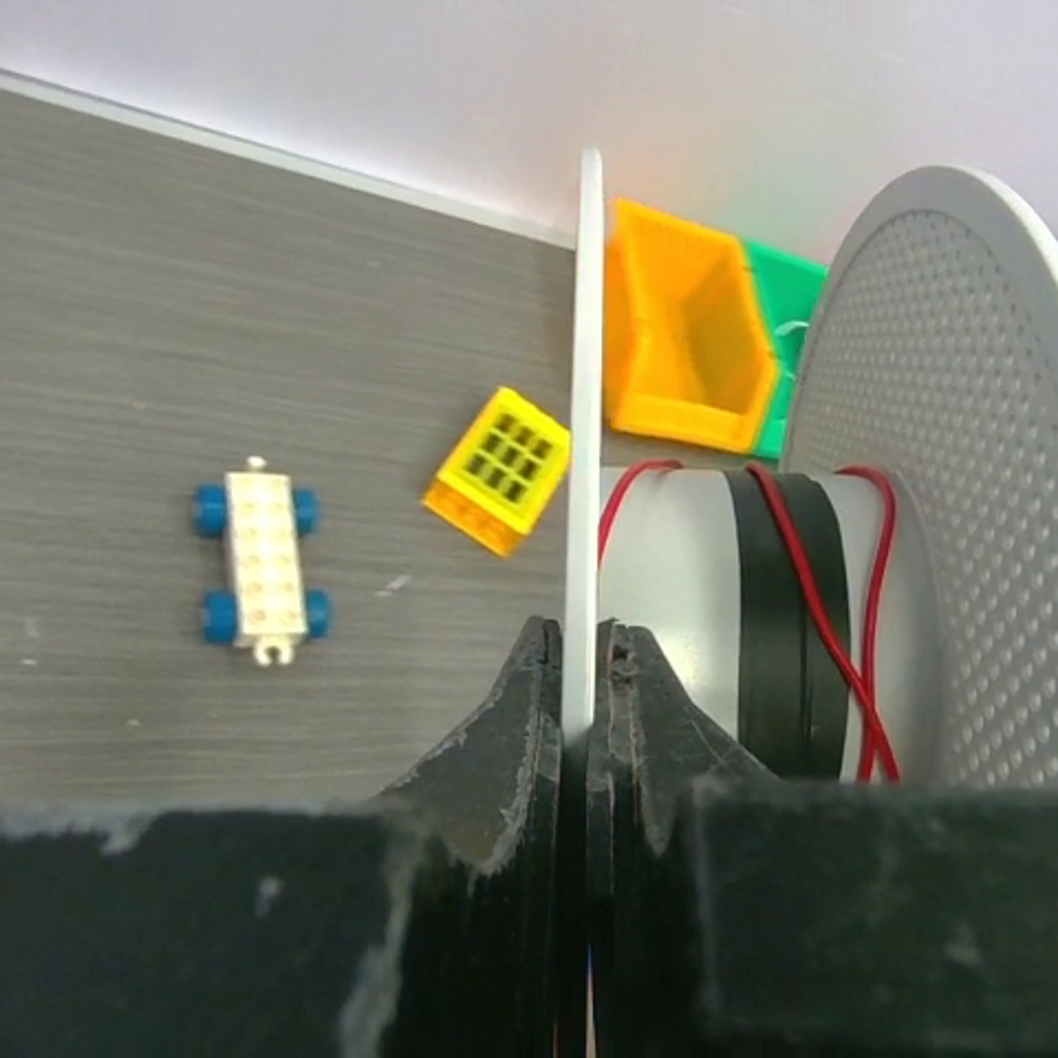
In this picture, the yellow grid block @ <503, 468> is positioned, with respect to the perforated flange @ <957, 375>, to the left.
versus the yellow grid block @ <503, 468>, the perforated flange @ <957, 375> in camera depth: closer
